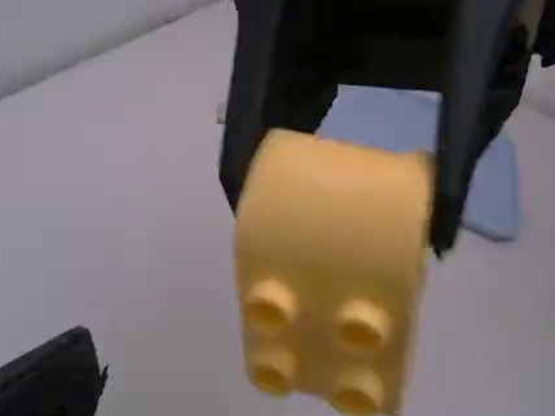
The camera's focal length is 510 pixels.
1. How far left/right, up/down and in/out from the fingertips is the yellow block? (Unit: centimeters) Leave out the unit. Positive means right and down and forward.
(-0.2, -2.8, -0.5)
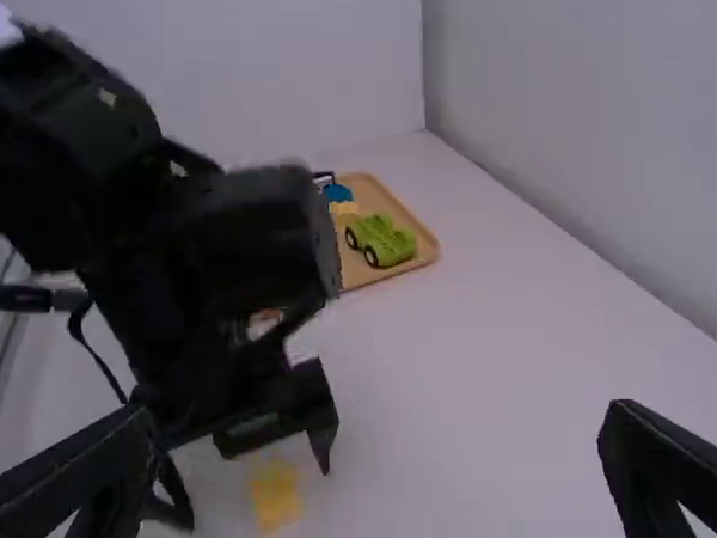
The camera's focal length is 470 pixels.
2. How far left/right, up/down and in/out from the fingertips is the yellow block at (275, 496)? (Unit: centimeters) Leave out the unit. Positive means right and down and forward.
(-8.0, 25.3, 17.3)
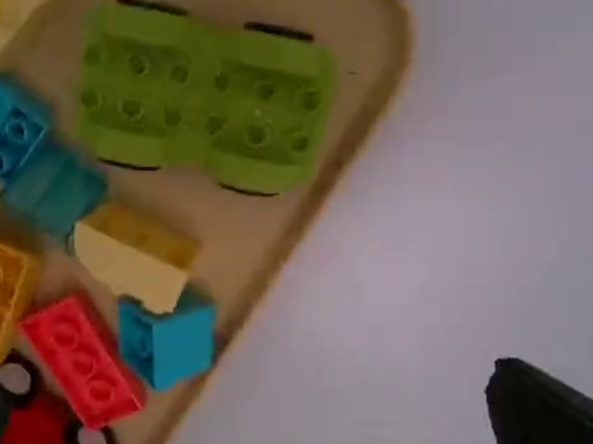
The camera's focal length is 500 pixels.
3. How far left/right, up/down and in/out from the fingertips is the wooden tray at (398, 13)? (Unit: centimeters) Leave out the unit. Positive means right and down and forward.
(5.7, -5.5, 13.1)
